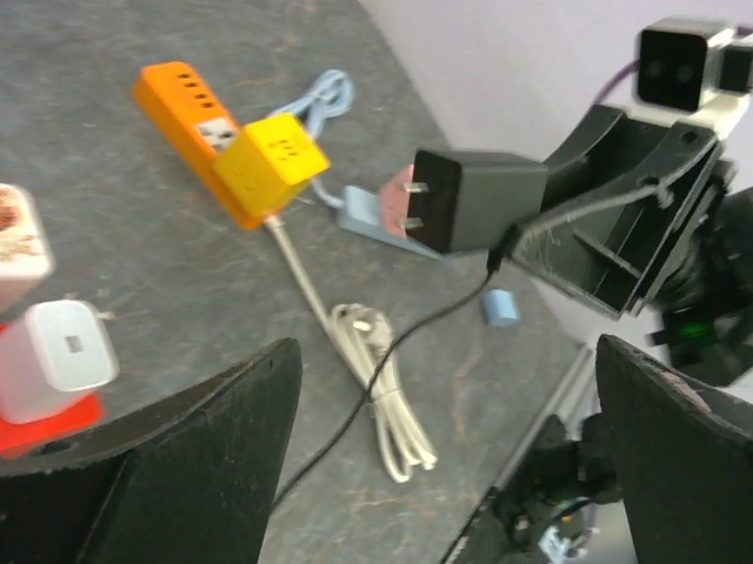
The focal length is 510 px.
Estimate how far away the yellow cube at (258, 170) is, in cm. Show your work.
Real size ≈ 8.2 cm
Opposite edges: (232, 192), (306, 132)
Apparent size = √((306 - 232)² + (192 - 132)²) = 95 px
Depth = focal length × real size / apparent size = 510 × 8.2 / 95 = 44.0 cm
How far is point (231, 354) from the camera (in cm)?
41.2
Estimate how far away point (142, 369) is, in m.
0.360
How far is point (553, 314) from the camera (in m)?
0.845
